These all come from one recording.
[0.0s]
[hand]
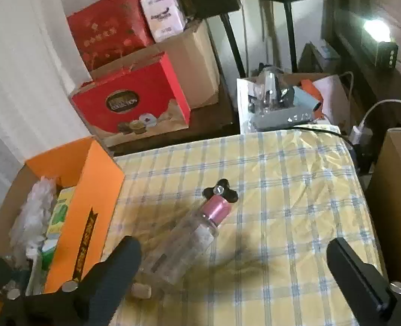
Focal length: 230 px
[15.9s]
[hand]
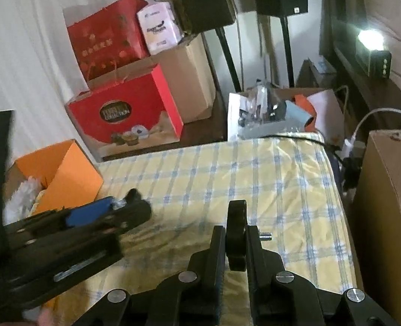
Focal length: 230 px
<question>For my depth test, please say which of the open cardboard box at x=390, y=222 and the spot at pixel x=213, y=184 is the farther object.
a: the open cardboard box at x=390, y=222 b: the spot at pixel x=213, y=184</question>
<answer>b</answer>
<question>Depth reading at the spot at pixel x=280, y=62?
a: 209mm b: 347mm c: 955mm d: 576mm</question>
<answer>c</answer>
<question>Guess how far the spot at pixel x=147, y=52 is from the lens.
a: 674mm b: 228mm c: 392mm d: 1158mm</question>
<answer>a</answer>
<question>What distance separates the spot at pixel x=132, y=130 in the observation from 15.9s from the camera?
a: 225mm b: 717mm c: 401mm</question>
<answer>b</answer>
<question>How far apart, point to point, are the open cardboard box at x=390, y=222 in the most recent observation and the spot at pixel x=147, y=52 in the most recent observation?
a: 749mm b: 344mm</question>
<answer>a</answer>
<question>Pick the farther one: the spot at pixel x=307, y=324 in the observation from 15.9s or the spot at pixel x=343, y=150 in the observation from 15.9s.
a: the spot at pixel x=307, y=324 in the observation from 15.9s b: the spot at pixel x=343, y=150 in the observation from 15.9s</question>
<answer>b</answer>
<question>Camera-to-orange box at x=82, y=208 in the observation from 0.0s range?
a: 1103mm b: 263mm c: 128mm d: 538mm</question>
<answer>b</answer>
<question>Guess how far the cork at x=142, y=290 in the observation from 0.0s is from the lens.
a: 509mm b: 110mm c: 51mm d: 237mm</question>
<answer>d</answer>
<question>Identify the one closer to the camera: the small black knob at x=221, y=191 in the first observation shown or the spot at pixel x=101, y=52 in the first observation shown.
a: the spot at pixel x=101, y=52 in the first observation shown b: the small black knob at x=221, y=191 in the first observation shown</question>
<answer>b</answer>
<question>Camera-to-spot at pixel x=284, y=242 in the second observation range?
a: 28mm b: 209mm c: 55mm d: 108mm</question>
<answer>b</answer>
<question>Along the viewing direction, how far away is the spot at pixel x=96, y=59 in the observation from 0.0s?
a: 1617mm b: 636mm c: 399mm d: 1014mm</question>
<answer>b</answer>
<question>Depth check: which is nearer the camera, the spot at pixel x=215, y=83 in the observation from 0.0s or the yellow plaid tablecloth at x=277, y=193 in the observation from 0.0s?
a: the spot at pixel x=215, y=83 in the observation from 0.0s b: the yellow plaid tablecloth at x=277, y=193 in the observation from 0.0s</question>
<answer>b</answer>
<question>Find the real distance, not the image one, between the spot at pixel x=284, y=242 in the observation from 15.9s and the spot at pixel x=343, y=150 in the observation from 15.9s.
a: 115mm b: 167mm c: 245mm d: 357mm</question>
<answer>d</answer>
